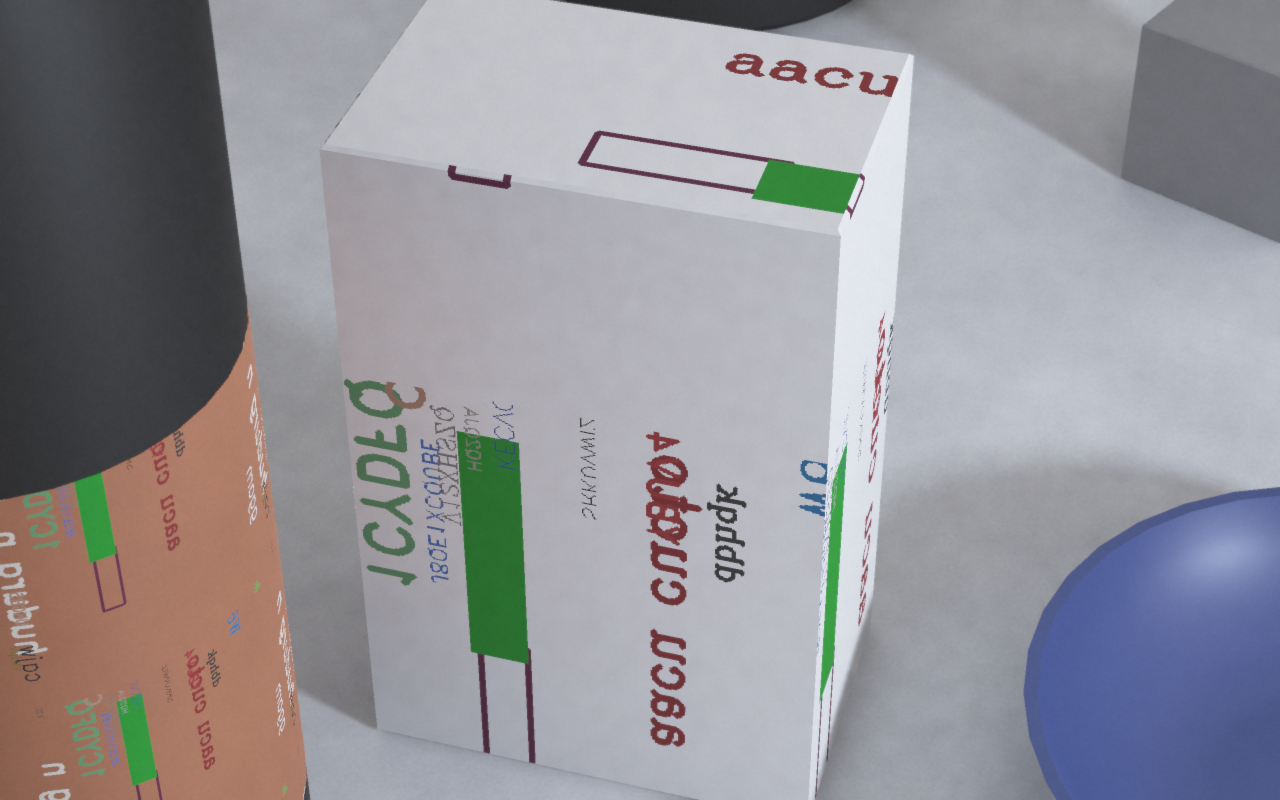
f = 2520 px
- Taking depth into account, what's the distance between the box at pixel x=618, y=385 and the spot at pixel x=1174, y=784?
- 6.4 inches
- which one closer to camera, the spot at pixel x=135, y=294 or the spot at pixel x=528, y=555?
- the spot at pixel x=135, y=294
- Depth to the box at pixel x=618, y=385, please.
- 19.1 inches
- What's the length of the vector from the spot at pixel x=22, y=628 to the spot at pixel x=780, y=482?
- 5.9 inches
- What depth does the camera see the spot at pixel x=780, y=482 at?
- 19.3 inches
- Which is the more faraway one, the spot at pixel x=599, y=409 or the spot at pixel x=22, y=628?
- the spot at pixel x=599, y=409
